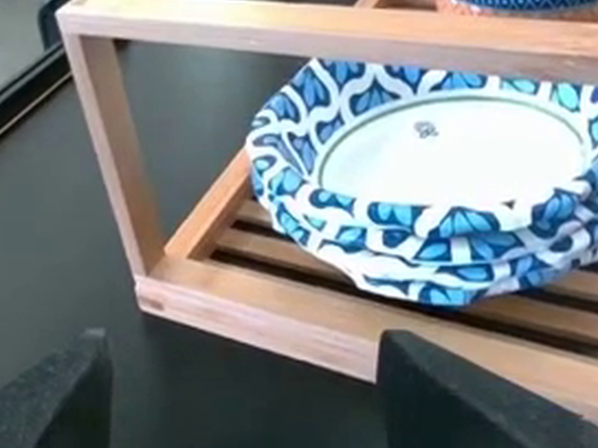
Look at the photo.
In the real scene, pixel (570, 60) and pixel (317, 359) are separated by 177 millimetres, point to point.
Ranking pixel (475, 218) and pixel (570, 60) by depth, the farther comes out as pixel (475, 218).
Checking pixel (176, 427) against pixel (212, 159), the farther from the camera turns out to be pixel (212, 159).
